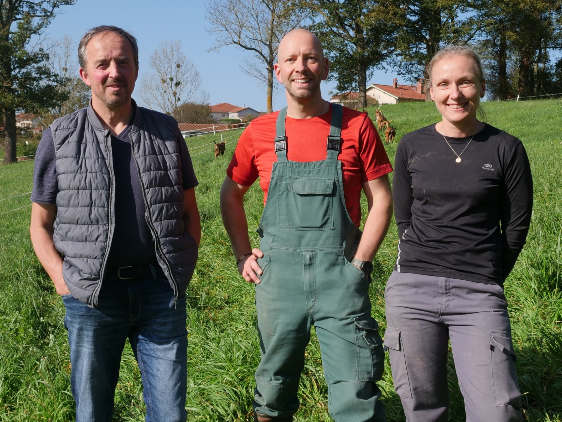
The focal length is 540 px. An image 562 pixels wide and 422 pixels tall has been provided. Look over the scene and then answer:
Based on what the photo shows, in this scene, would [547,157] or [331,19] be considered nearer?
[547,157]

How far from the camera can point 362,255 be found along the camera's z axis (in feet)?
8.16

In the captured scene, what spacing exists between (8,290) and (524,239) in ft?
16.5

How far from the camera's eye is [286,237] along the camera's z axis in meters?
2.53

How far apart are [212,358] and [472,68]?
256cm

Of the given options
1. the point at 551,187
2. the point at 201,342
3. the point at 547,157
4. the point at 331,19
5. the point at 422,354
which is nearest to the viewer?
the point at 422,354

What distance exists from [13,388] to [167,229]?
215cm

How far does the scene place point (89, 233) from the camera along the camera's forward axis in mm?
2374

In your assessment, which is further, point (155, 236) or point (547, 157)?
point (547, 157)

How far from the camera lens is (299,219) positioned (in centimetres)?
251

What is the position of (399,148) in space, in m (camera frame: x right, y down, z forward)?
(0.60, -0.32, 2.73)

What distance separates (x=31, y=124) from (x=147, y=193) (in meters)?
83.0

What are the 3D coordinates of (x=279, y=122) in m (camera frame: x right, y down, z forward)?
(-0.01, -0.43, 2.64)

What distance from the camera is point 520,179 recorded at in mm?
2361

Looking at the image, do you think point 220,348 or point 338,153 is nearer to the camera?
point 338,153

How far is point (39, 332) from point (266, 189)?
3031 mm

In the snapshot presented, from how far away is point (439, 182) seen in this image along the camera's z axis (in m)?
2.46

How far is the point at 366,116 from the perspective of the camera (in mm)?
2632

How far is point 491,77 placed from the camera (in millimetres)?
44105

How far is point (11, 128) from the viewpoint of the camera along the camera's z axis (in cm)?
3377

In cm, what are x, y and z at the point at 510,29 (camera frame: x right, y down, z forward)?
(1580, -1250, 3709)

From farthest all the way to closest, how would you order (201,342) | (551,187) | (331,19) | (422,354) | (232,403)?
(331,19), (551,187), (201,342), (232,403), (422,354)

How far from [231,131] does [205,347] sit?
29069 millimetres
